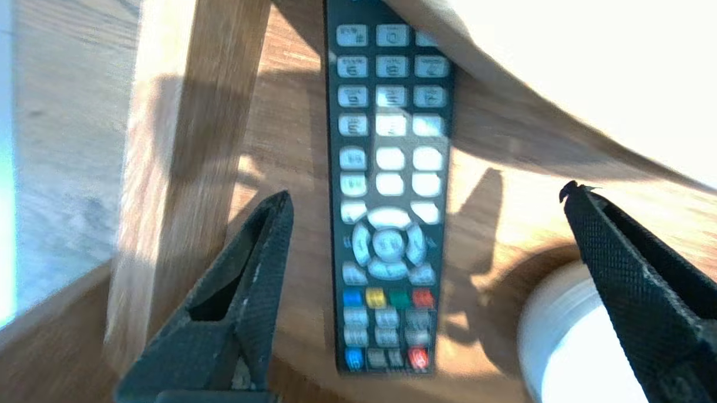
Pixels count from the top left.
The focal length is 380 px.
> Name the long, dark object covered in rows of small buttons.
A remote control
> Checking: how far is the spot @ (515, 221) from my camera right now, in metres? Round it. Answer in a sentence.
The spot @ (515, 221) has a depth from the camera of 0.17 meters.
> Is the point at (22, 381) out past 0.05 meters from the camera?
yes
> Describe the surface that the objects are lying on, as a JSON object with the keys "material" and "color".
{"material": "wood or wood-look", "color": "brown"}
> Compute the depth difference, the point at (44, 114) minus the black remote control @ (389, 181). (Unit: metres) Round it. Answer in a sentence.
The point at (44, 114) sits deeper in the scene than the black remote control @ (389, 181), by 0.46 meters.
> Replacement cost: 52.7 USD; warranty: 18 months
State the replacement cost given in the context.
52.7 USD
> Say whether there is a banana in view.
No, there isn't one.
